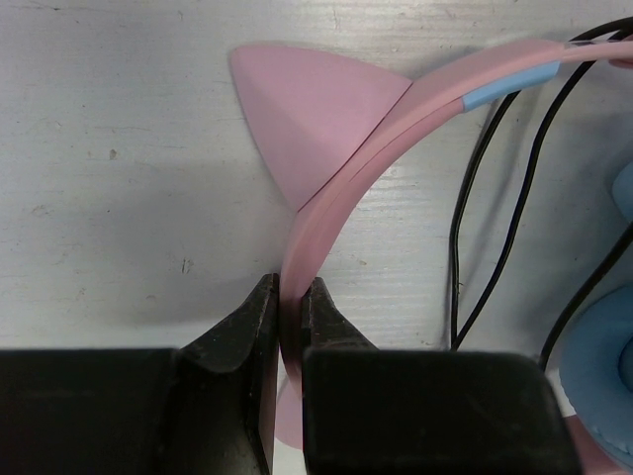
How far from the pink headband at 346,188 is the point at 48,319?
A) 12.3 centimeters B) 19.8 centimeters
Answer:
A)
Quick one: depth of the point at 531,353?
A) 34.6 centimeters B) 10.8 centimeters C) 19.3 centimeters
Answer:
C)
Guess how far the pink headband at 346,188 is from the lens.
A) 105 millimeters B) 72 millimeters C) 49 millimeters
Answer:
A)
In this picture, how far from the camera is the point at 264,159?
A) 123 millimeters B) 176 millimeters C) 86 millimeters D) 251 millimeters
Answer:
A)
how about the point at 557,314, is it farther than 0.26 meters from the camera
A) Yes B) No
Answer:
B)
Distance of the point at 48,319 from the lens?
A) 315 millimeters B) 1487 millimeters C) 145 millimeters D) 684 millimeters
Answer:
C)
